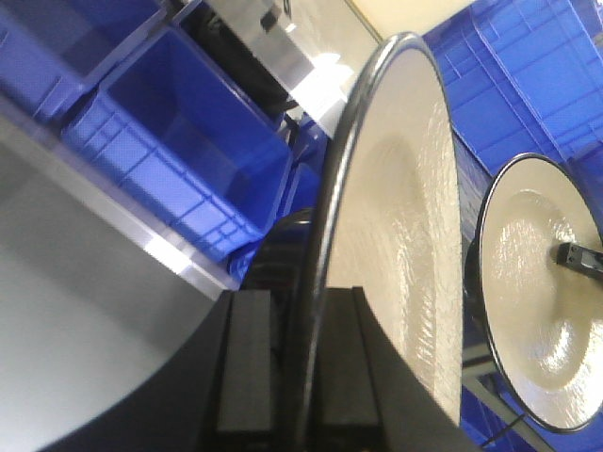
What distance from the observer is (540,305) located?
423mm

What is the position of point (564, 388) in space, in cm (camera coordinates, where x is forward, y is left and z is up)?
(39.6, -23.3, -15.2)

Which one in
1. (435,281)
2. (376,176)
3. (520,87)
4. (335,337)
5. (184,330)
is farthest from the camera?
(184,330)

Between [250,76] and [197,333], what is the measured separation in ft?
3.723

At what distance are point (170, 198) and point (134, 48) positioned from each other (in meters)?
0.297

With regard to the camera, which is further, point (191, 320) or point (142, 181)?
point (191, 320)

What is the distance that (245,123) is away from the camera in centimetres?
111.8

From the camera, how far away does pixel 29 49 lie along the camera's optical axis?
758mm

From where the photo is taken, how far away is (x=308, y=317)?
0.087 m

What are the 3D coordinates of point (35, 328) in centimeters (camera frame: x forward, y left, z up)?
(102.7, 56.3, -26.2)

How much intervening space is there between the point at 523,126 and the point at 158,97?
849 millimetres

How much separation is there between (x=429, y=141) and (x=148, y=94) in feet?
3.204

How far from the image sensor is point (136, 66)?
1006 millimetres

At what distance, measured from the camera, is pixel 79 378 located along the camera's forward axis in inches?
41.37

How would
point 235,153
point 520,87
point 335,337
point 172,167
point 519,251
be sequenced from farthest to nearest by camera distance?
point 235,153, point 520,87, point 172,167, point 519,251, point 335,337

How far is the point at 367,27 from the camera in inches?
37.85

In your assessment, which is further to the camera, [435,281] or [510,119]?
[510,119]

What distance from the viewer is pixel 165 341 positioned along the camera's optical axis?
125.4 cm

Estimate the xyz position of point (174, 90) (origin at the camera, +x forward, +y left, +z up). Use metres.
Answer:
(1.095, 0.275, 0.281)

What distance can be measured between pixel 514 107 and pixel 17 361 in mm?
1203

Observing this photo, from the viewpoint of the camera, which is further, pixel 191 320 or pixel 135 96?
pixel 191 320

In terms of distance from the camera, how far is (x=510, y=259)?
0.408 meters

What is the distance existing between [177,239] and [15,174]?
1.648ft
